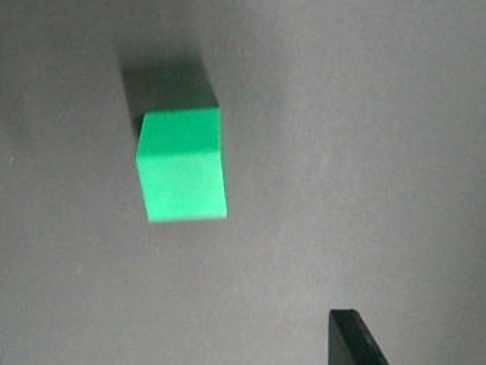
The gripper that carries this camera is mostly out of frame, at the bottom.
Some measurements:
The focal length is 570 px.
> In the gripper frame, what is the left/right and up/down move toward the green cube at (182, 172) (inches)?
Right by 0.1 inches and up by 1.6 inches
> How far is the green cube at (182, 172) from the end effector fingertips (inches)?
Roughly 3.3 inches
